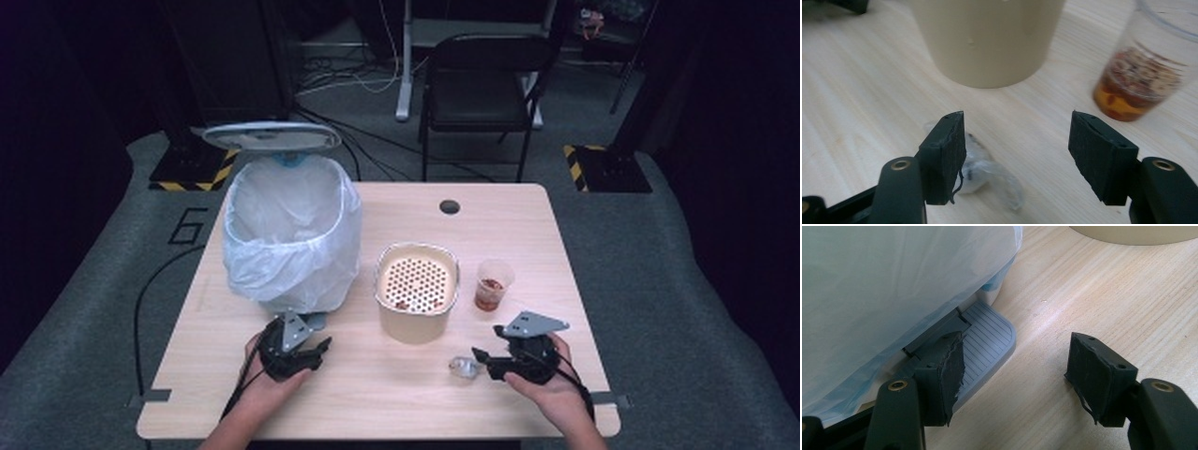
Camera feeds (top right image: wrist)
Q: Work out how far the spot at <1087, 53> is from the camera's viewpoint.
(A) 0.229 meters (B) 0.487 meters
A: A
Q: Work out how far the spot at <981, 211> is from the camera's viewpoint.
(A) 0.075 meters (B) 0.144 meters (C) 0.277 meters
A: B
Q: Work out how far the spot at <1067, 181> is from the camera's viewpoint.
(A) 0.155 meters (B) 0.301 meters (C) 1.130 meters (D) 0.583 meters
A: A
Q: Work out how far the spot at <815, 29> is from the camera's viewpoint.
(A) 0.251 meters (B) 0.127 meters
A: A
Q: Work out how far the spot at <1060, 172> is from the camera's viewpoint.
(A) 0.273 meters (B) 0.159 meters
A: B
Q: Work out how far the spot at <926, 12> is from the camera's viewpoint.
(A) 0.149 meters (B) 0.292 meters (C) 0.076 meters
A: A
